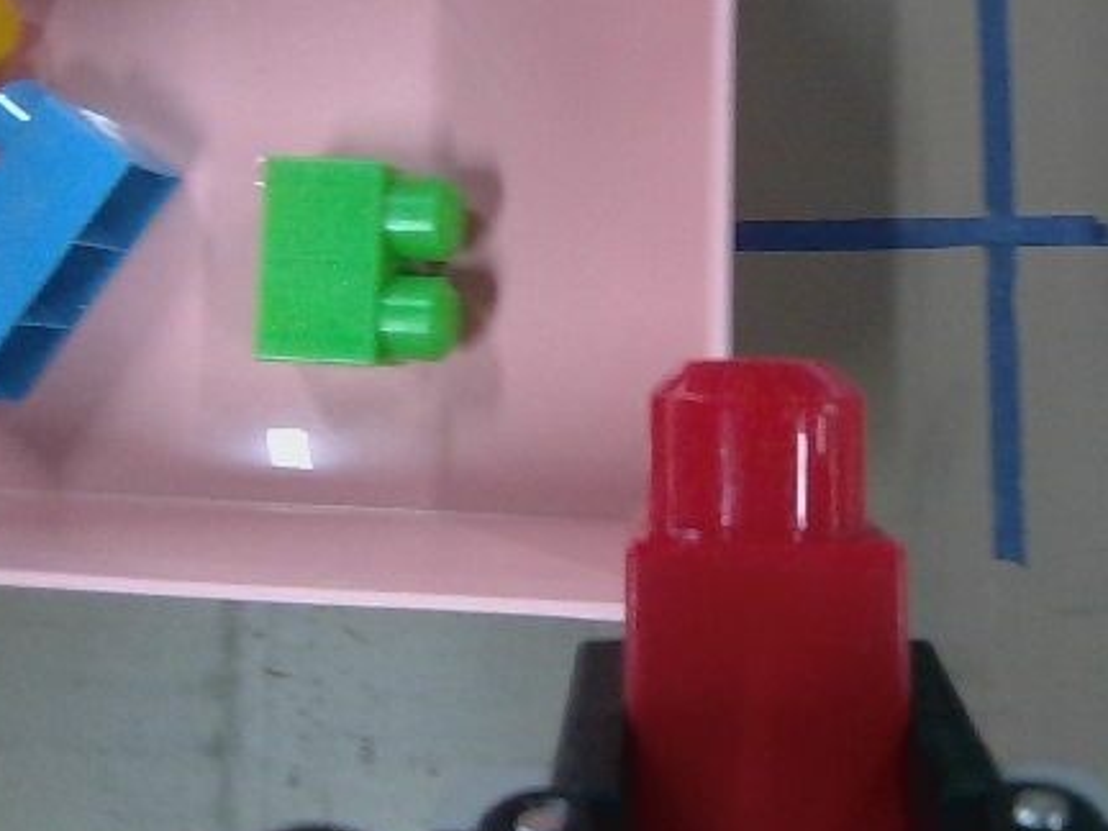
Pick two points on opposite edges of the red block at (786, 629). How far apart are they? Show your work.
Physical size ≈ 3.1 cm
Edges: (629, 629), (904, 629)
Apparent size = 904 - 629 = 275 px
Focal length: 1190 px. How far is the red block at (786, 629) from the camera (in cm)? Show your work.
Depth = focal length * physical size / apparent size = 1190 * 3.1 / 275 = 13.4 cm
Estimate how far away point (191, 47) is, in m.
0.411
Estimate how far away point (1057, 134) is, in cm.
38.5
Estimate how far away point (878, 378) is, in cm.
38.3
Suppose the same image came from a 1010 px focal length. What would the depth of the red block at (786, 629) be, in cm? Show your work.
Depth = focal length * physical size / apparent size = 1010 * 3.1 / 275 = 11.4 cm
